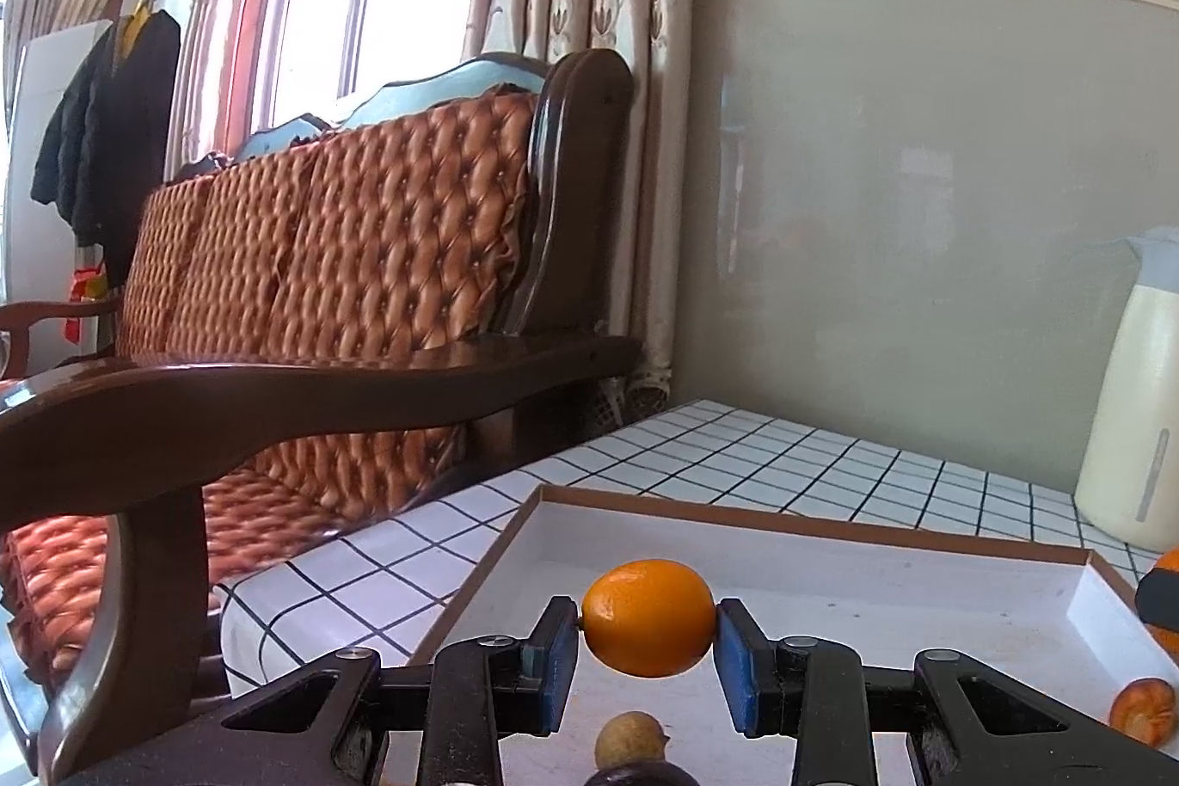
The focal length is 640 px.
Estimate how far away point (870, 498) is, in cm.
49.7
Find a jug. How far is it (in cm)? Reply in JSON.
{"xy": [1151, 460], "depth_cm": 40.5}
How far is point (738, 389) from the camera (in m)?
0.753
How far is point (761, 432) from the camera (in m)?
0.641
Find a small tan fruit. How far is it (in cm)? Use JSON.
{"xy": [630, 736], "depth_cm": 20.1}
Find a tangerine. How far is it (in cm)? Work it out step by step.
Pixel: (649, 611)
Opposite edges: (648, 560), (648, 677)
Size in the image = 677 − 560 = 117 px
Real size ≈ 2.6 cm
Distance = focal length × real size ÷ size in the image = 640 × 2.6 ÷ 117 = 14.2 cm
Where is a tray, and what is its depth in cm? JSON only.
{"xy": [1041, 611], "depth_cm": 32.2}
